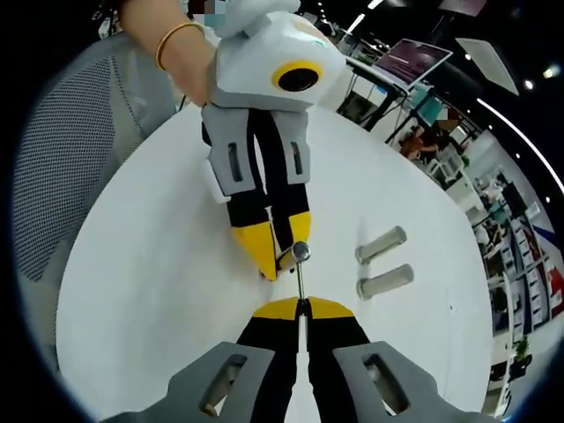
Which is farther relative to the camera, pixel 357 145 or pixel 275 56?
pixel 357 145

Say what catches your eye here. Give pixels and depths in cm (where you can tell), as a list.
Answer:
- upright metal pin (300, 252): 11.2 cm
- thin cotter pin (300, 284)

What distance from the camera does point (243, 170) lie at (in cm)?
11.2

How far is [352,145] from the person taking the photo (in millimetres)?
376

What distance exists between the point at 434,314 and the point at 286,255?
299 millimetres

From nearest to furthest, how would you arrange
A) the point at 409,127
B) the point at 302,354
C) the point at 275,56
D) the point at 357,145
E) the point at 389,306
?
the point at 275,56 → the point at 302,354 → the point at 389,306 → the point at 357,145 → the point at 409,127

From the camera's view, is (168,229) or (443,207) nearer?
(168,229)

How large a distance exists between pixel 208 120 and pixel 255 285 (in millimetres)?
133

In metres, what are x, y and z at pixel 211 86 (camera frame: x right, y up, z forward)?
(-0.050, 0.078, 0.085)

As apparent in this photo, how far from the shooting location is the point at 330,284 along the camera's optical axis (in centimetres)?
18.0

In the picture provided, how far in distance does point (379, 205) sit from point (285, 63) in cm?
27.6

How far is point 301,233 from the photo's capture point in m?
0.14

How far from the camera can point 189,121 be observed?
223 millimetres

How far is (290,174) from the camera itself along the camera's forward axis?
0.13 m

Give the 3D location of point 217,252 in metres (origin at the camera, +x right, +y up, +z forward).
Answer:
(-0.067, -0.032, 0.153)

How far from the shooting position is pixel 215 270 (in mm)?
144

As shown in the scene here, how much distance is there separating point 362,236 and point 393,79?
1.861ft

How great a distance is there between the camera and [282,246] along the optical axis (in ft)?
0.47
